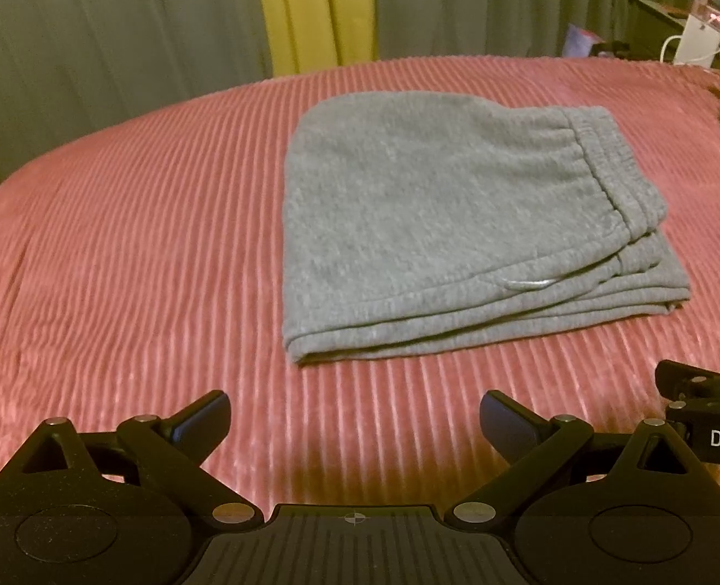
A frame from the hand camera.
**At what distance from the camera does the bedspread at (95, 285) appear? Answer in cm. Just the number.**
32.9

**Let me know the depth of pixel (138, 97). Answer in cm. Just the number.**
93.6

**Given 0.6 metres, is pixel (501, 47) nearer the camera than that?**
No

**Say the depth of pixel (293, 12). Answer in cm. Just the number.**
59.6

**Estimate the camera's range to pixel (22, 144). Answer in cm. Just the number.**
98.4

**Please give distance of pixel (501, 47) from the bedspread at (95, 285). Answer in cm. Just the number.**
124.1

